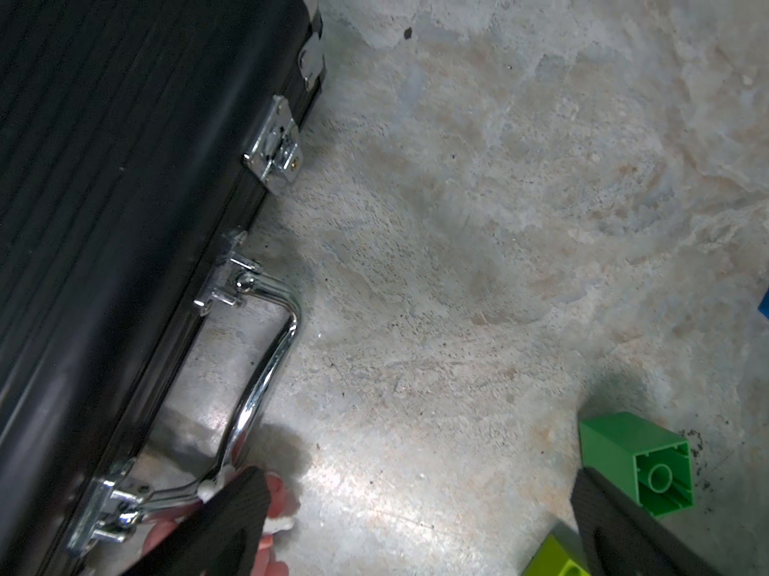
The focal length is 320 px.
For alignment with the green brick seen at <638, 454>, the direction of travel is right.
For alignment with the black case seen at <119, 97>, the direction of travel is left.
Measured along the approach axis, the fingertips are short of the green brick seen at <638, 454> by 41 mm.
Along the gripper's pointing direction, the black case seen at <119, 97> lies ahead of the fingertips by 47 mm.
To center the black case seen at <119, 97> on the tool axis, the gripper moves 88 mm left and 94 mm up.
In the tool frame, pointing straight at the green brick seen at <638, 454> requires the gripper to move down.
